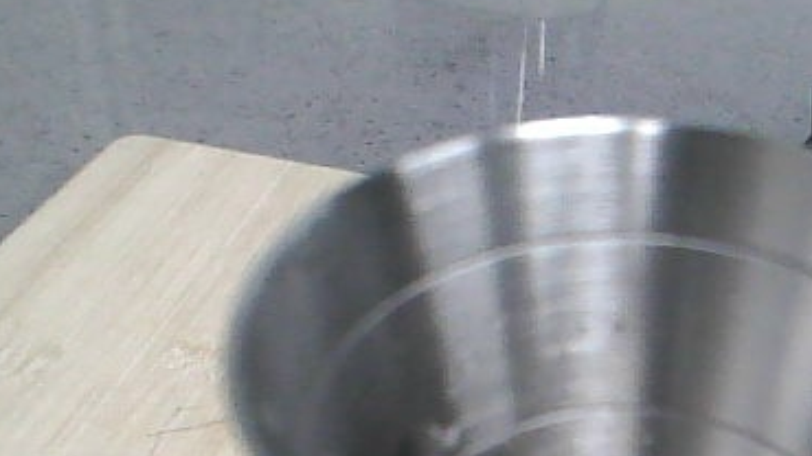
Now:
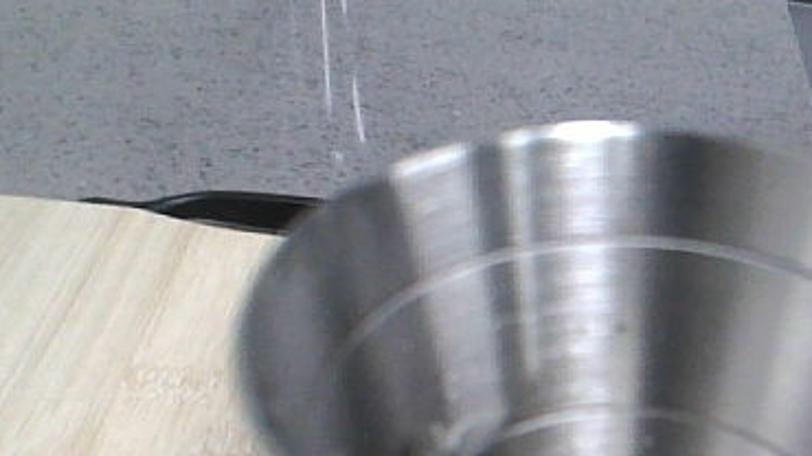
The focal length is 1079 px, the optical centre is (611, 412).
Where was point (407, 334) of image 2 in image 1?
moved
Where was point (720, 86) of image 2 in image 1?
out of view
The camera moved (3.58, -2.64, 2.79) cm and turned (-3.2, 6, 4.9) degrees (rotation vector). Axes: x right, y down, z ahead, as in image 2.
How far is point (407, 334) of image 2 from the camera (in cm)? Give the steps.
In image 1: it moved, so can't triangulate
Depth ≈ 9.1 cm
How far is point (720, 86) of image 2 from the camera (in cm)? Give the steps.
In image 1: out of view, so can't triangulate
Depth ≈ 45.3 cm
